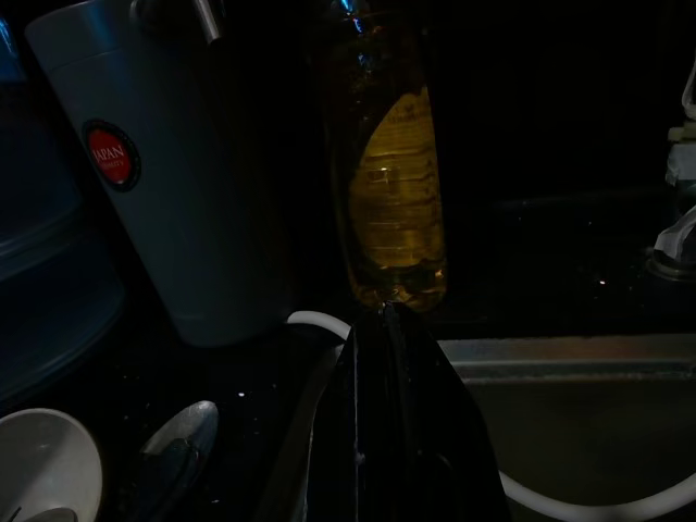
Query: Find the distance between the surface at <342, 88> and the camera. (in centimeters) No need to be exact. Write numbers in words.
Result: twenty-nine centimetres
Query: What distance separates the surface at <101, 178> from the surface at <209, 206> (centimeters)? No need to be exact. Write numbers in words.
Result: seven centimetres
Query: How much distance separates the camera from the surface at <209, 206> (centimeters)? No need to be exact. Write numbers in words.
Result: twenty-nine centimetres
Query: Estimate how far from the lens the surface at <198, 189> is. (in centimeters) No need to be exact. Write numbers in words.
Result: twenty-eight centimetres
